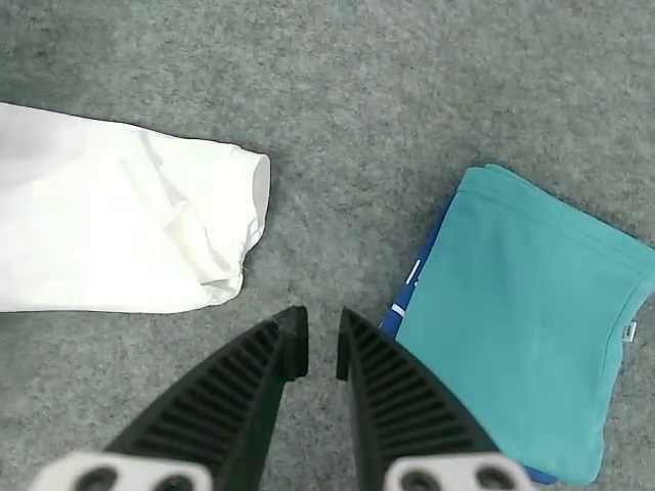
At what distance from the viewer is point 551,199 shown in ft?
0.991

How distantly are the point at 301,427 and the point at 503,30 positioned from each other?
0.329 metres

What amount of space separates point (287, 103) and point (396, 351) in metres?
0.253

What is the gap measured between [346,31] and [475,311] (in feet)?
0.715

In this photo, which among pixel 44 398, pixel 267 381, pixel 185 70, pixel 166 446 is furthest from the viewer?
pixel 185 70

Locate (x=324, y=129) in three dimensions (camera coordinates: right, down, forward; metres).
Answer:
(-0.009, -0.083, 0.327)

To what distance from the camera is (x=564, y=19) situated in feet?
1.211

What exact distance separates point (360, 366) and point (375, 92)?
0.268 metres

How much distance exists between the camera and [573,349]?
0.289 metres

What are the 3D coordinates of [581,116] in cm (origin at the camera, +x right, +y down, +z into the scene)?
(19.1, -10.2, 36.3)

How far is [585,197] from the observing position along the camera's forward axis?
356 mm

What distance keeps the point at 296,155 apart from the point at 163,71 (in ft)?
0.343

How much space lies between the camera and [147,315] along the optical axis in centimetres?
29.6

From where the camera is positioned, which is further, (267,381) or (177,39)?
(177,39)

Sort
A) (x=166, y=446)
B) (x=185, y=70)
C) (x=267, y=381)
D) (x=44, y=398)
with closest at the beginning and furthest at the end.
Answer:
(x=166, y=446) → (x=267, y=381) → (x=44, y=398) → (x=185, y=70)

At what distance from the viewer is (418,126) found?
13.30 inches

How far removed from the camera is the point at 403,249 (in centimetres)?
32.8

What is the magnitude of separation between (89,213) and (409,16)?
0.265 metres

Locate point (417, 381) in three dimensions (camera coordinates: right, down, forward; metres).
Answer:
(0.017, 0.029, 0.099)

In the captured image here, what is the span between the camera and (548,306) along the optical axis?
29.4 centimetres

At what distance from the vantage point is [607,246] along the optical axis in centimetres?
29.8

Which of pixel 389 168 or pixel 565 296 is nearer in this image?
pixel 565 296

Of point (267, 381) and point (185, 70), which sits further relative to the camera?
point (185, 70)
